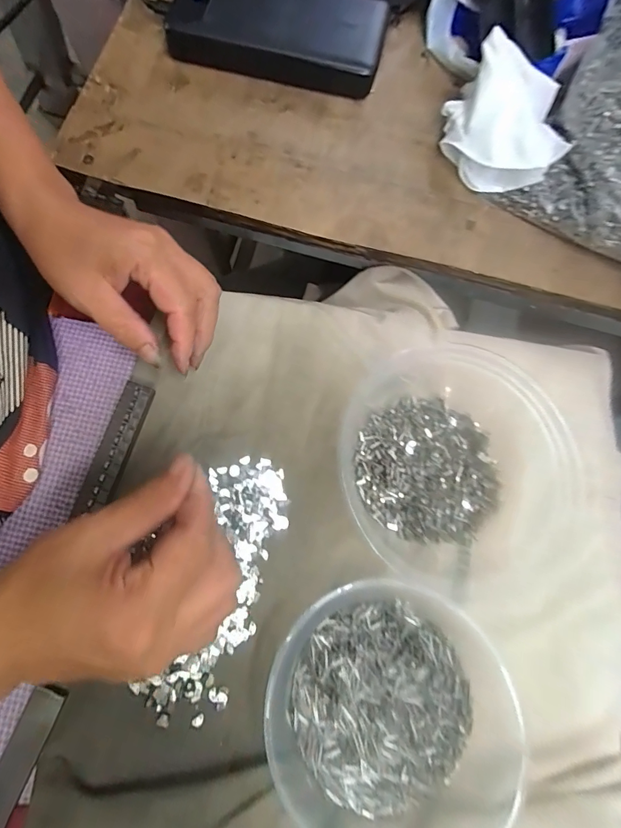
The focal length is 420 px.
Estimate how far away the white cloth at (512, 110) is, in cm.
28.0
